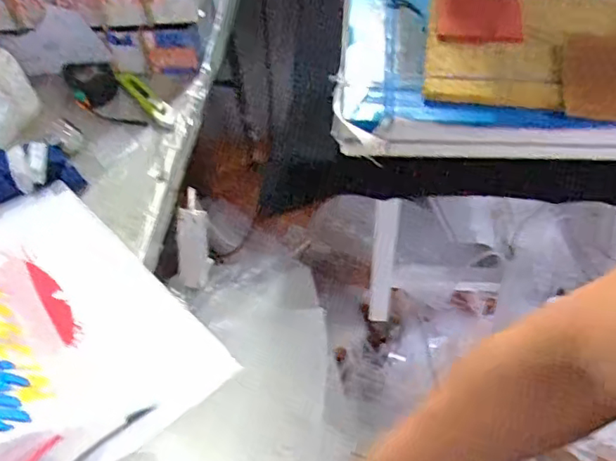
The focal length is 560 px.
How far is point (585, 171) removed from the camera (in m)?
0.61

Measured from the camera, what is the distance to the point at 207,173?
183.1cm

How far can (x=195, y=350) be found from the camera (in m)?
0.65

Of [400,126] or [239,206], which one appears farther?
[239,206]

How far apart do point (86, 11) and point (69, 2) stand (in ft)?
0.09

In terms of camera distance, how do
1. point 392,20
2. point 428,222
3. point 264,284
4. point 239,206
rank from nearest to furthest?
1. point 392,20
2. point 264,284
3. point 428,222
4. point 239,206

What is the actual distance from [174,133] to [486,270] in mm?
777

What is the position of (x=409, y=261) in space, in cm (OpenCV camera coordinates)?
(24.4, 7.3, 134.4)

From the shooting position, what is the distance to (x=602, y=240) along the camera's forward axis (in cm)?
112.1

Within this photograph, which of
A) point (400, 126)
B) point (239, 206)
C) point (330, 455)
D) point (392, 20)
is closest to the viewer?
point (400, 126)

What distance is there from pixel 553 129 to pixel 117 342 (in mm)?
508

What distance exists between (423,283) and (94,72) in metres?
0.87

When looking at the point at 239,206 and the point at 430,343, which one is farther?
the point at 239,206

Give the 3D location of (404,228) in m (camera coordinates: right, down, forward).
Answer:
(0.226, -0.006, 1.309)

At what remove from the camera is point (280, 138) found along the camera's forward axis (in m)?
1.37

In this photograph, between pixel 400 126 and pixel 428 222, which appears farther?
pixel 428 222

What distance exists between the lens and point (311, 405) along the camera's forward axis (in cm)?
76.5

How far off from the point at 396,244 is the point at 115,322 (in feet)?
2.67

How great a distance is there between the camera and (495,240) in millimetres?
1163

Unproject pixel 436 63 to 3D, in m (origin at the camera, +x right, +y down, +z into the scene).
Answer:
(0.138, -0.179, 0.600)

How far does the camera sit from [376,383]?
4.607ft

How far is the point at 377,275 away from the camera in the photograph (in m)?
1.43

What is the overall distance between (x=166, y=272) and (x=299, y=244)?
2.347 feet
